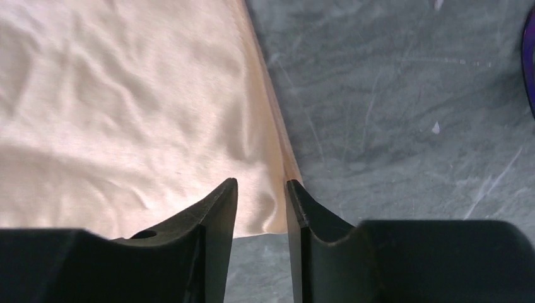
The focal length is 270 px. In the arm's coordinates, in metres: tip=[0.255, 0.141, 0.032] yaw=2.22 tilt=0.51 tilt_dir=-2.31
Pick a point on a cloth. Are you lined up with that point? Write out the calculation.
Cloth: at (140, 112)
Going straight down, the gripper lands at: (267, 166)
Error right in the picture ≈ -0.076 m
Error up in the picture ≈ 0.034 m
Picture right, in the arm's axes = (cos(yaw), sin(yaw)) = (cos(2.22), sin(2.22)) = (-0.605, 0.797)
Picture up, in the arm's axes = (-sin(yaw), cos(yaw)) = (-0.797, -0.605)
Move = error right × picture right + error up × picture up = -0.076 × (-0.605, 0.797) + 0.034 × (-0.797, -0.605) = (0.019, -0.081) m
Target = tip + move = (0.255, 0.141) + (0.019, -0.081) = (0.274, 0.060) m
Distance to move = √(0.019² + (-0.081)²) = 0.083 m
Lined up (within 0.02 m)? 0.083 ≥ 0.02, so no
